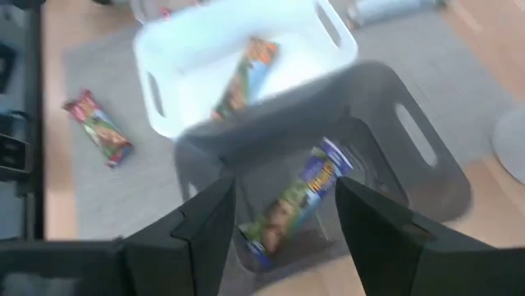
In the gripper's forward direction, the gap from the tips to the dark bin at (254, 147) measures 172 millimeters.
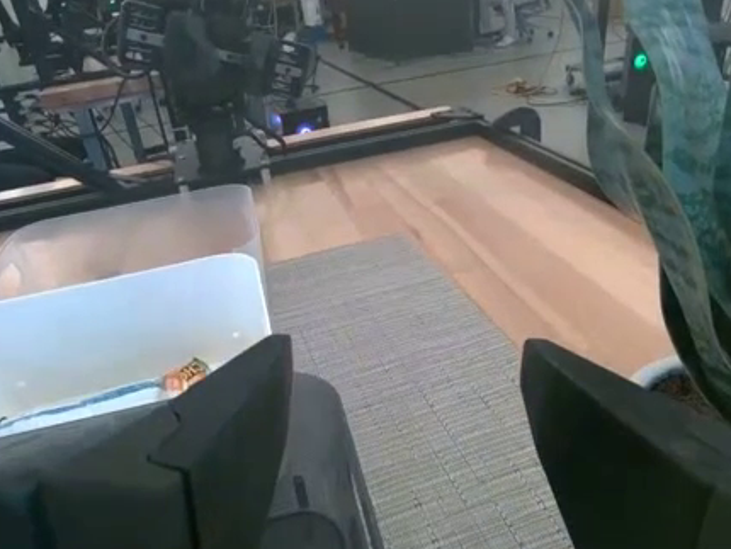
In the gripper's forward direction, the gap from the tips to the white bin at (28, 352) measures 228 millimeters.
